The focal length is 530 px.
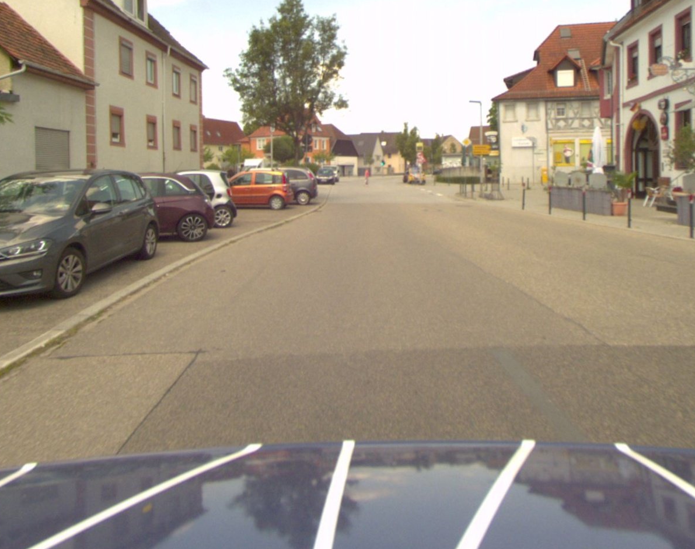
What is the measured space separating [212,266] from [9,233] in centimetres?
356

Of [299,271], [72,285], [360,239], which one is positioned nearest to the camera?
[72,285]

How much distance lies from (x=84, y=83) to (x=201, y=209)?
7.86 m

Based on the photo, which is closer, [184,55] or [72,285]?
[72,285]

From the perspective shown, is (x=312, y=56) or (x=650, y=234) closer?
(x=650, y=234)

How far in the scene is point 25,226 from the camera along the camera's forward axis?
641 centimetres

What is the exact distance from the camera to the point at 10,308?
5879 millimetres

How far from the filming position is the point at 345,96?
80.7 feet

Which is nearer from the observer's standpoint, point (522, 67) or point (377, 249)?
point (377, 249)

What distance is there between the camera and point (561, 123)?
43.5 meters

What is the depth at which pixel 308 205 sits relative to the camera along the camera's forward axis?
22.4 metres

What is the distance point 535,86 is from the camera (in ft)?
142

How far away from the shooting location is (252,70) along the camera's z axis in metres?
23.7

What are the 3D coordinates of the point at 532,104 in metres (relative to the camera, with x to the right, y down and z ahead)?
(15.91, -14.57, 43.68)

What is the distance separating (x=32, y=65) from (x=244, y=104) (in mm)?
11224

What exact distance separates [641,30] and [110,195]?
2308cm

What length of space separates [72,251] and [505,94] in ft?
141

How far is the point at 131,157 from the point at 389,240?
13139 millimetres

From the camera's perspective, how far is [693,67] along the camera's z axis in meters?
17.6

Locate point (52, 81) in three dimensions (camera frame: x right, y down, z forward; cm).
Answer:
(-841, -546, 1442)

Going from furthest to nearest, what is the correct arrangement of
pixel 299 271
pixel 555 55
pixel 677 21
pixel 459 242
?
1. pixel 555 55
2. pixel 677 21
3. pixel 459 242
4. pixel 299 271

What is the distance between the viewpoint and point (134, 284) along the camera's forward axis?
26.3 feet

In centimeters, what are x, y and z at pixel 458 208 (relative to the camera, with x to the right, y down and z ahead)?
(419, -256, 2003)
